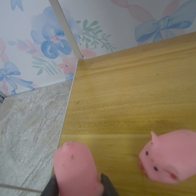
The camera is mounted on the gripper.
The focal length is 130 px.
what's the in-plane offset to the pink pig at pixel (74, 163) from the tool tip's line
0.2 cm to the left; 1.9 cm up
